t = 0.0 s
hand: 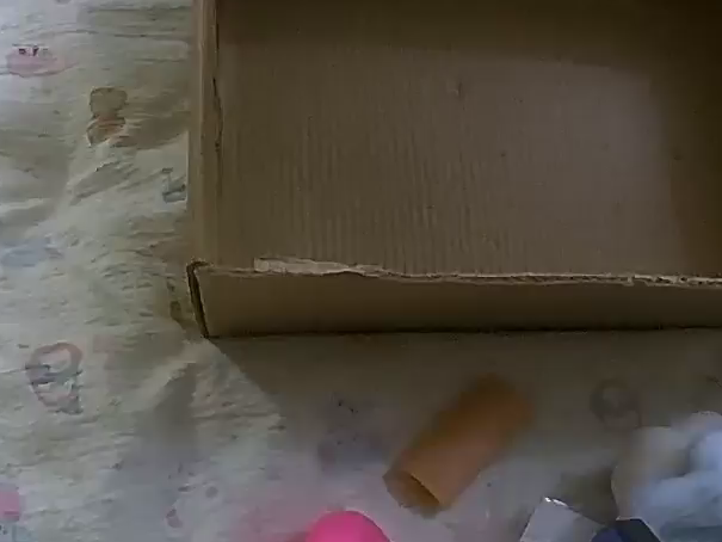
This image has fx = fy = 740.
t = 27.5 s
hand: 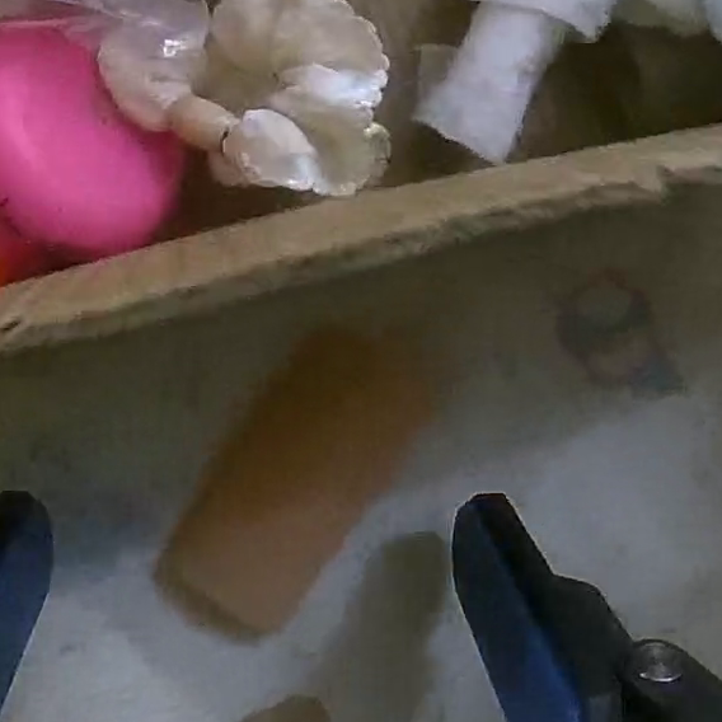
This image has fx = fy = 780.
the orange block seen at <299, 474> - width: 2.6 centimeters
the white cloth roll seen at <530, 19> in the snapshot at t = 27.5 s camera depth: 12.9 centimeters
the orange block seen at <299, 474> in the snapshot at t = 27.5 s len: 6.0 centimeters
